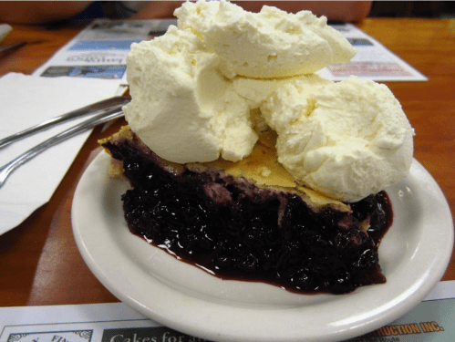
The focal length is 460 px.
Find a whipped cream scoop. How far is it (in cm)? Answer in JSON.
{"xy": [341, 136], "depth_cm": 20.0}
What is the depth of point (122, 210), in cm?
23.3
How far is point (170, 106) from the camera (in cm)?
19.4
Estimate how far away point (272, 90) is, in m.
0.212
